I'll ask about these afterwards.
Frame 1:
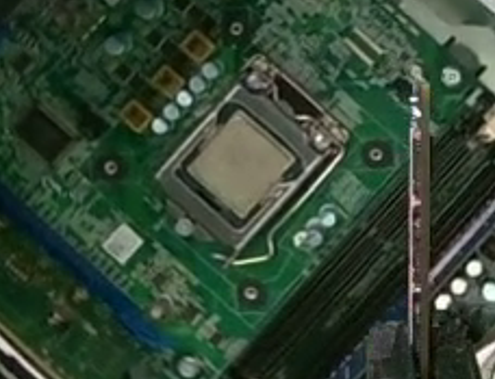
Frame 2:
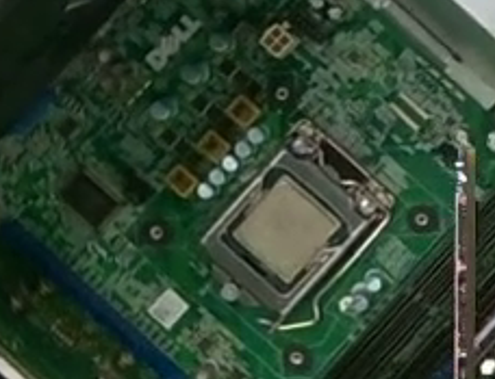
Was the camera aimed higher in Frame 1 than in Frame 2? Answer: No
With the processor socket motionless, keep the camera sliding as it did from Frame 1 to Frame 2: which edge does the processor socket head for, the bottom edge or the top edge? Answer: The bottom edge
